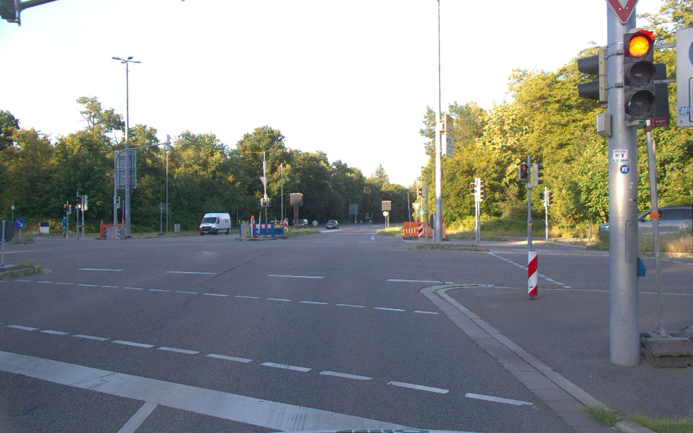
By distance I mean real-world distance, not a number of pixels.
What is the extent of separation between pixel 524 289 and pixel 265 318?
550 cm

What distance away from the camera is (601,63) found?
6.26 metres

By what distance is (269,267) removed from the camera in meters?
16.3

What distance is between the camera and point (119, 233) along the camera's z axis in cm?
4474

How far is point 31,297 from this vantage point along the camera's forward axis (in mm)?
10817

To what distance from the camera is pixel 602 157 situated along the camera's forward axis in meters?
41.6

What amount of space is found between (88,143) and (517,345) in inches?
3178

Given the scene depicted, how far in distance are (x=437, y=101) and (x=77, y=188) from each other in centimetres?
4720

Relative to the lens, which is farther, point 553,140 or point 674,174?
point 553,140

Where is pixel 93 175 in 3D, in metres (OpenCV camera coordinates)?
(-28.86, -3.93, 64.93)

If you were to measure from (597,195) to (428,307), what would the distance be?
36.5 metres

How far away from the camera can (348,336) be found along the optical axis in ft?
24.2

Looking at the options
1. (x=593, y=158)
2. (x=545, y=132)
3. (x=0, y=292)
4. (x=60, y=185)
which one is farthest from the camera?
(x=60, y=185)

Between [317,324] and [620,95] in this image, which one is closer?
[620,95]

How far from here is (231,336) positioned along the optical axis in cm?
724

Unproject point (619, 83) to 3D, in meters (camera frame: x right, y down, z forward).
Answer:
(2.72, -1.26, 5.93)

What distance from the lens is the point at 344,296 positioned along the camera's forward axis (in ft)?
35.0

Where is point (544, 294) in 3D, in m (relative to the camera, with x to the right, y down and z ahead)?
(3.56, 1.44, 10.80)

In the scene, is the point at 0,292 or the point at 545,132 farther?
the point at 545,132

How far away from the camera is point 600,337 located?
23.2 ft

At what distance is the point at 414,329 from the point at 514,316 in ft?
5.81

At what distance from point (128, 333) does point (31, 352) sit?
120 centimetres

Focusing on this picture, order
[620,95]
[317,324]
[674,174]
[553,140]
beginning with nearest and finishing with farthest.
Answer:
1. [620,95]
2. [317,324]
3. [674,174]
4. [553,140]
